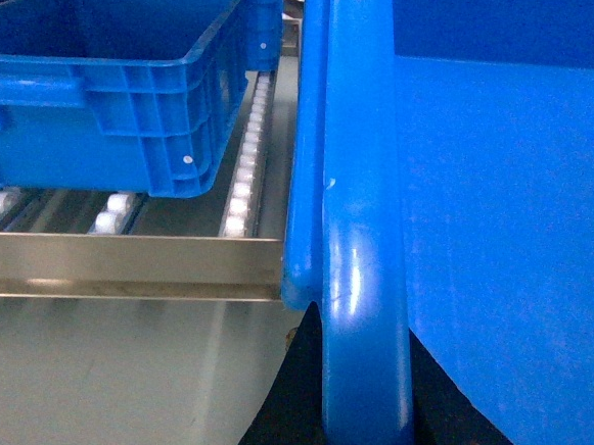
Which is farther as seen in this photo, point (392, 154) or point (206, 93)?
point (206, 93)

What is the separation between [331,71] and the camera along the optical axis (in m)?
0.088

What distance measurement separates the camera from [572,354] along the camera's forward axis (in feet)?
0.729

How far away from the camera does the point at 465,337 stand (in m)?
0.222

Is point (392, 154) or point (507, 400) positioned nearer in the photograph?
point (392, 154)

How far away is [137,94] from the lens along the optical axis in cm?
42.3

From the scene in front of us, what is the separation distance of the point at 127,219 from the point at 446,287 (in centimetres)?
37.3

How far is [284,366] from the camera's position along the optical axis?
75 mm

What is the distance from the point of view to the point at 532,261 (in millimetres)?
241

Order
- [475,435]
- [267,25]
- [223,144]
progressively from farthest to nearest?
[267,25] > [223,144] > [475,435]

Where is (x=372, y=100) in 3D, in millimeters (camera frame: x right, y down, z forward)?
(16, -26, 86)

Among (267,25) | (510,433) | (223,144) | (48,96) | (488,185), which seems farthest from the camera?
(267,25)

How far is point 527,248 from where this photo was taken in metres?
0.244

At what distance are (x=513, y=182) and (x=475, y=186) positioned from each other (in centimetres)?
2.5

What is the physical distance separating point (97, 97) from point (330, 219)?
0.425 meters

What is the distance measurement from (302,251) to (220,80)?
50.5 cm

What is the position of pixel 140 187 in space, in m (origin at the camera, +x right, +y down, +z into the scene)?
(-0.191, -0.043, 0.508)

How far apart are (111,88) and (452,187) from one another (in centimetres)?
34.3

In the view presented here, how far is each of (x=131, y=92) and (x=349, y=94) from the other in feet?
1.280

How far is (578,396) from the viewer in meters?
0.212

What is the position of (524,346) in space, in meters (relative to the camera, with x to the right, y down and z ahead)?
(0.125, 0.069, 0.222)

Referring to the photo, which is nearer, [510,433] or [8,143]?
[510,433]

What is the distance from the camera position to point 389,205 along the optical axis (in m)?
0.078
